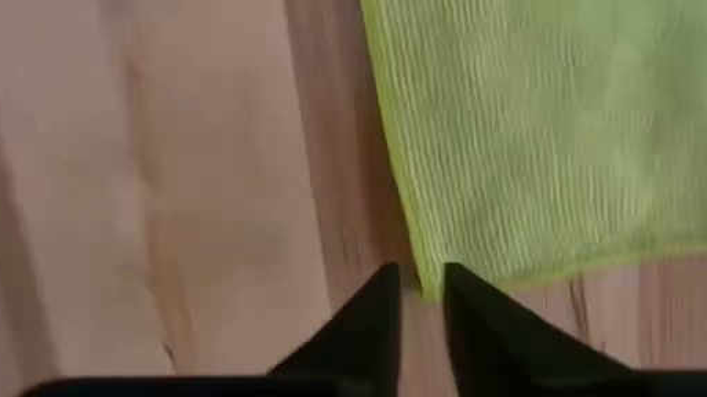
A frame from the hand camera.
Prompt: Tell me the sideways offset of the lime green towel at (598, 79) relative to the end effector. Report lengths in centimeters. Reply in plain English.
Response: 5.3 cm to the right or so.

Prompt: how far is the lime green towel in front of gripper along the direction its pointing
Report lengths in centimeters. Reply in plain English.
Response: Roughly 4.2 cm.

